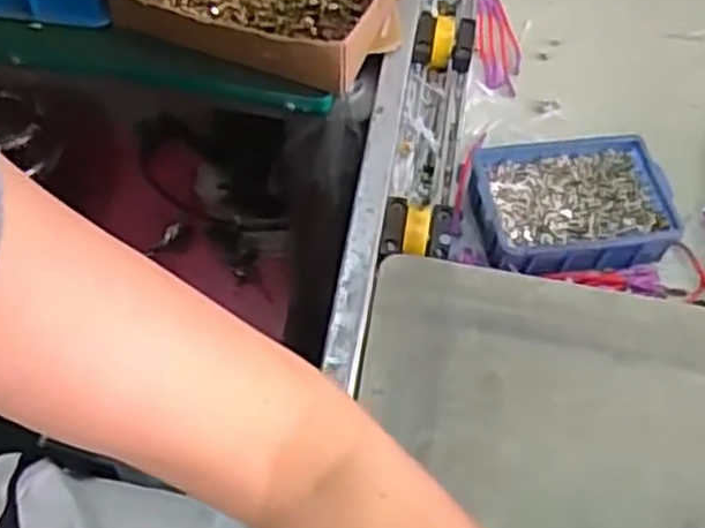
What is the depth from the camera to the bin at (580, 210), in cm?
67.8
